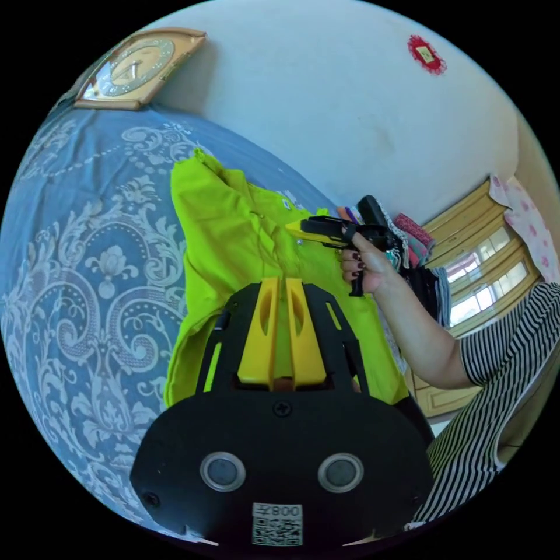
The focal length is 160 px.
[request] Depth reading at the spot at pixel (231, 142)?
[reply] The camera sees the spot at pixel (231, 142) at a depth of 19.8 inches.
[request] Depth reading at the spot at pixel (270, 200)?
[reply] The camera sees the spot at pixel (270, 200) at a depth of 18.1 inches.
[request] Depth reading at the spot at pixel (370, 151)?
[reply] The camera sees the spot at pixel (370, 151) at a depth of 30.3 inches.
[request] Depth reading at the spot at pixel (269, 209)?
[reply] The camera sees the spot at pixel (269, 209) at a depth of 17.1 inches.
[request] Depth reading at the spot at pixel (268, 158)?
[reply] The camera sees the spot at pixel (268, 158) at a depth of 25.9 inches.
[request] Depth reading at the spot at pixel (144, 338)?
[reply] The camera sees the spot at pixel (144, 338) at a depth of 5.7 inches.
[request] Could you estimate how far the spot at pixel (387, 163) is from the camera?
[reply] The spot at pixel (387, 163) appears at a camera distance of 33.5 inches.
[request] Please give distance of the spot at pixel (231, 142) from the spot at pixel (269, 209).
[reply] From the spot at pixel (231, 142) to the spot at pixel (269, 209) it is 16.8 inches.
